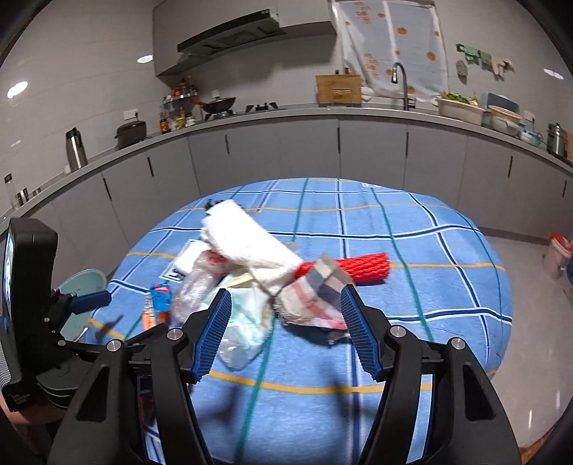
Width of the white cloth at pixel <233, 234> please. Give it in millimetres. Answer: 46
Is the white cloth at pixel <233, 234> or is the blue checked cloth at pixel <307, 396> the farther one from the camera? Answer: white cloth
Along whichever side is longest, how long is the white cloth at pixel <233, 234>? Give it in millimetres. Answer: 111
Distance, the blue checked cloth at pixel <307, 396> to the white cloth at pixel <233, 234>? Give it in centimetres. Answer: 16.3
